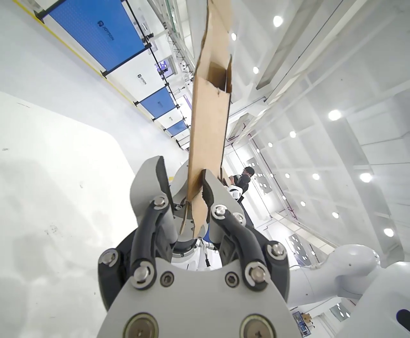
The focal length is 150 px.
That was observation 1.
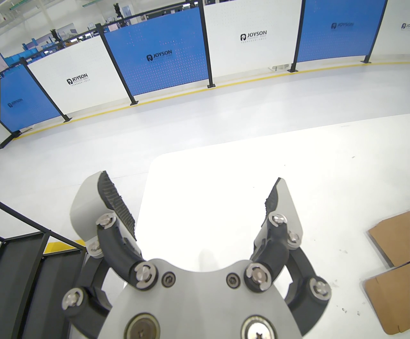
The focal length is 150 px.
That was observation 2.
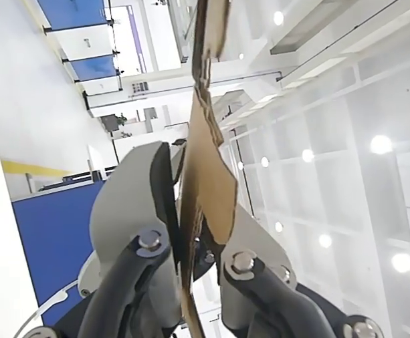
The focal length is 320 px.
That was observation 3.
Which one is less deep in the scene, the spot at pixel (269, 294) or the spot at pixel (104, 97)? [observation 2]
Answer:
The spot at pixel (269, 294)
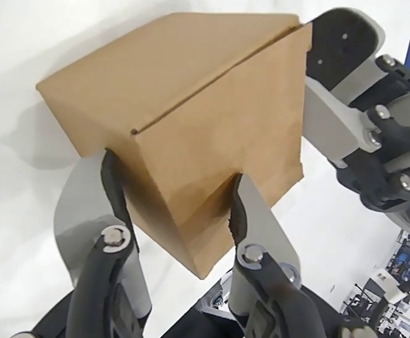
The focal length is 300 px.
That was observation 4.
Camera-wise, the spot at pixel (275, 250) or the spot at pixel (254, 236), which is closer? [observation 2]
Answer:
The spot at pixel (275, 250)
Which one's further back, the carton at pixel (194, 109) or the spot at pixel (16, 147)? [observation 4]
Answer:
The spot at pixel (16, 147)
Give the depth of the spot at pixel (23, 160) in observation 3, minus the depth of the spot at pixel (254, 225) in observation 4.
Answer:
2.66 m
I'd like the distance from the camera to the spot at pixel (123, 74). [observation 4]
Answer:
0.11 m
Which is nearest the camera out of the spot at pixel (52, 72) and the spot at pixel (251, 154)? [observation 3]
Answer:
The spot at pixel (52, 72)
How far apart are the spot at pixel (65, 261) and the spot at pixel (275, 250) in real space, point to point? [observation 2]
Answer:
1.31 m
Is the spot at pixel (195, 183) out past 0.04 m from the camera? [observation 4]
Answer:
Yes
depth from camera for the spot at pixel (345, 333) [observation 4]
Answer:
0.07 m
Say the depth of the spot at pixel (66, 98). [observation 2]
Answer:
2.37 m
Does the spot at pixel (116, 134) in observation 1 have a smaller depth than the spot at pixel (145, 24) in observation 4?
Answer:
No
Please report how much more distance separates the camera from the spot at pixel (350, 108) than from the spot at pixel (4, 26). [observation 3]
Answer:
1.52 m
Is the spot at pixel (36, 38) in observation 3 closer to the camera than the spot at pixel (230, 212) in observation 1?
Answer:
No
